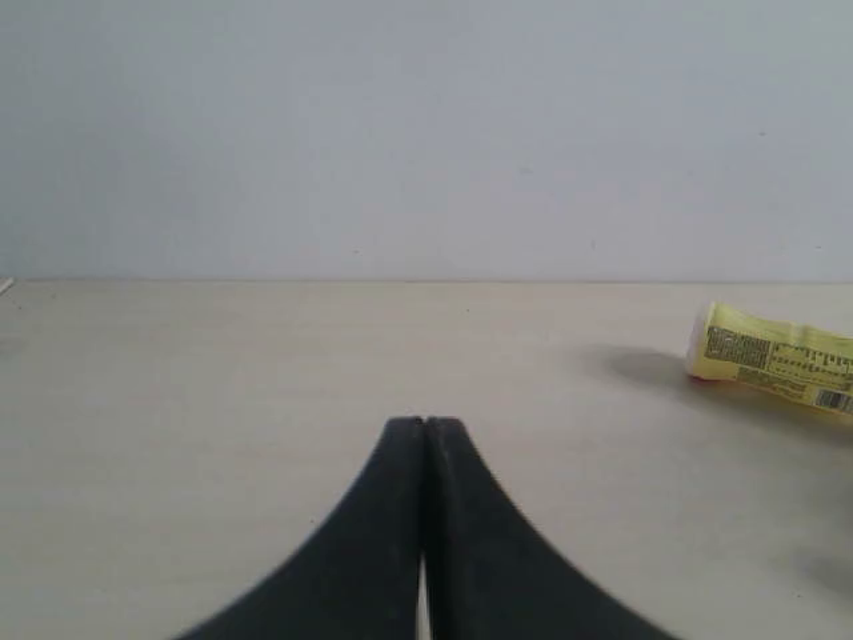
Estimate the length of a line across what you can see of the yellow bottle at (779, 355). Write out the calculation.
Real size ≈ 5.8 cm
Endpoints: (768, 393), (789, 322)
Size in the image = √((789 - 768)² + (393 - 322)²) = 74 px
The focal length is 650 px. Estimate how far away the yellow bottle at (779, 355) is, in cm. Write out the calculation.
Distance from the camera = focal length × real size / size in the image = 650 × 5.8 / 74 = 50.9 cm
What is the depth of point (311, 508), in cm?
40.7
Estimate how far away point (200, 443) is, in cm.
46.4
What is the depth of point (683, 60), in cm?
62.2
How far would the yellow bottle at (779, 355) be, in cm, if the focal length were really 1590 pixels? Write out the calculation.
Distance from the camera = focal length × real size / size in the image = 1590 × 5.8 / 74 = 124.6 cm
